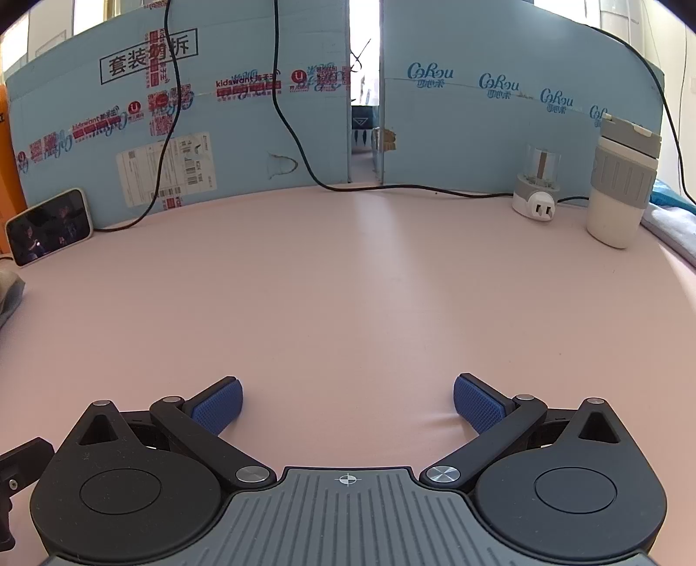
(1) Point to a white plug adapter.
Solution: [535, 203]
